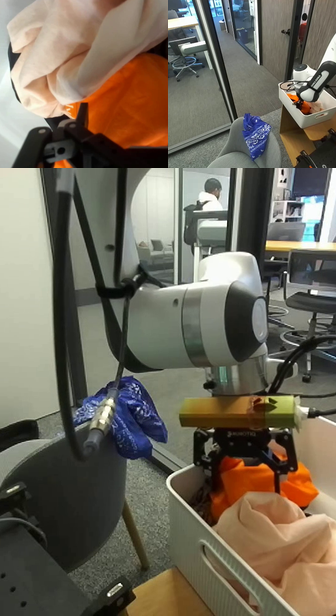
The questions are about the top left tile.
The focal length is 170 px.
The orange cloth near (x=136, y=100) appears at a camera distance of 13.1 centimetres.
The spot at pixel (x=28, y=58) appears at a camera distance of 16.6 centimetres.
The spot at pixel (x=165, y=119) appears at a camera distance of 11.8 centimetres.
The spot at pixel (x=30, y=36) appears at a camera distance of 21.0 centimetres.
